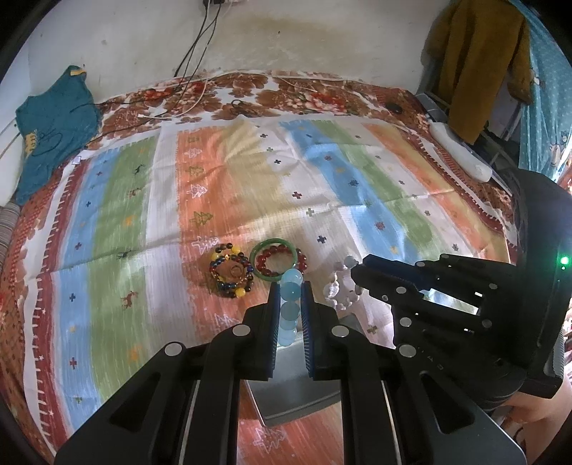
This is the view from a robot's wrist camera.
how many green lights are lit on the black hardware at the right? There is one green light.
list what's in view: I can see a black gripper, a grey container, beaded loops, a light blue translucent item, a striped cloth, cables, a brown garment, teal fabric and part of a person's hand or arm.
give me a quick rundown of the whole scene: A black gripper is over a surface covered by a striped, patterned cloth, with a grey container below its fingers. Beaded loops in several colours lie near the middle. Clothing or fabric sits around the far edges, with dark cables against a pale wall.
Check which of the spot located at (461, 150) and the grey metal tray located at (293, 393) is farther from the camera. the spot located at (461, 150)
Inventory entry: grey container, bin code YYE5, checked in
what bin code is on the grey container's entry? The bin code is YYE5.
